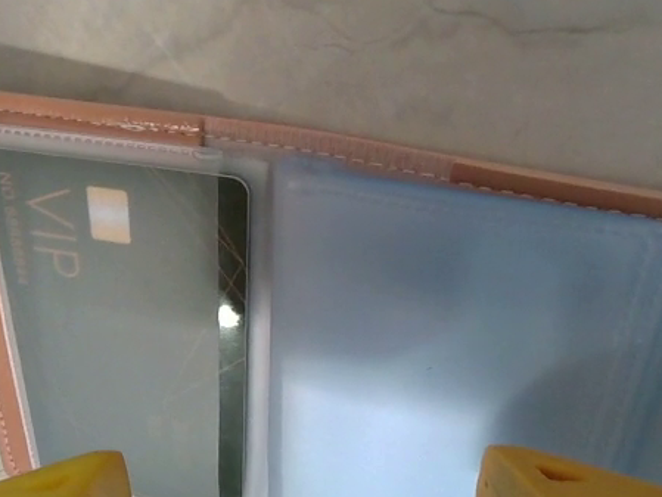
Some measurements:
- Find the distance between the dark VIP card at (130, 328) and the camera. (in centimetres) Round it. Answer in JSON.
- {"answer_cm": 12}
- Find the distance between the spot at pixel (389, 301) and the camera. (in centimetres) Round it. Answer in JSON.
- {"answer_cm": 9}
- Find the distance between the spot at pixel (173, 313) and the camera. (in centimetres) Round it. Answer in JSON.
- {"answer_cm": 11}
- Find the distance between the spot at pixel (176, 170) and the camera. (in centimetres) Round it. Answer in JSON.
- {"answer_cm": 10}
